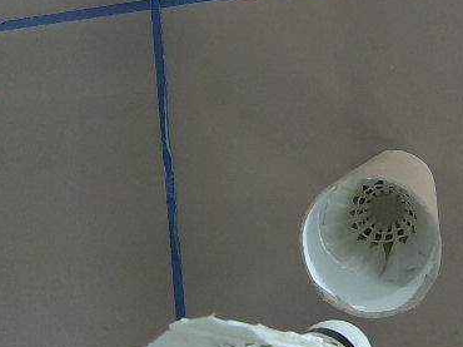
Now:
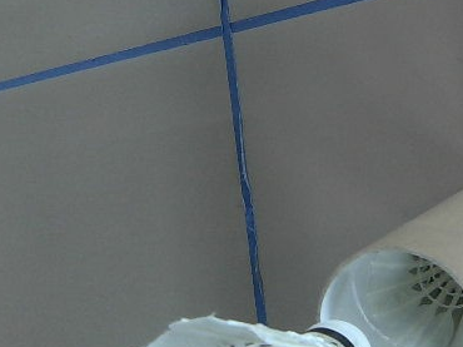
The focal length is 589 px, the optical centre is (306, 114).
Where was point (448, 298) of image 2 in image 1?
[378, 236]
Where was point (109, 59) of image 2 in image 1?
[22, 24]
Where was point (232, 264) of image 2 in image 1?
[149, 229]
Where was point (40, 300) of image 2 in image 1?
out of view
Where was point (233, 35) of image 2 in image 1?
[162, 10]
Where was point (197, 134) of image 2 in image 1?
[118, 103]
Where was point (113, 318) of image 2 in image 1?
[13, 287]
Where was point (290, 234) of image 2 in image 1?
[211, 199]
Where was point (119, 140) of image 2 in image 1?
[30, 107]
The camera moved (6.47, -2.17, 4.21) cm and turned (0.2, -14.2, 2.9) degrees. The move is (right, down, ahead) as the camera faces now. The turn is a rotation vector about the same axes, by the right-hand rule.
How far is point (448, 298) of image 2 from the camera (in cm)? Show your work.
In image 1: (378, 236)
Lens distortion: small
Without the rotation = (378, 236) rotated by (-0.2, 14.2, -2.9) degrees = (541, 238)
Disparity in x = 541 - 448 = 93 px
Pixels from centre = 541 - 306 = 235 px
Depth = (focal length * move right - pixels from centre * move ahead) / disparity = (589 * 6.47 - 235 * 4.21) / 93 = (3810.83 - 989.35) / 93 = 2821.48 / 93 = 30.3 cm
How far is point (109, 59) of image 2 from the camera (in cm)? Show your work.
In image 1: (22, 24)
Lens distortion: small
Without the rotation = (22, 24) rotated by (-0.2, 14.2, -2.9) degrees = (182, 43)
Disparity in x = 182 - 109 = 73 px
Pixels from centre = 182 - 306 = -124 px
Depth = (focal length * move right - pixels from centre * move ahead) / disparity = (589 * 6.47 - (-124) * 4.21) / 73 = (3810.83 - (-522.04)) / 73 = 4332.87 / 73 = 59.4 cm
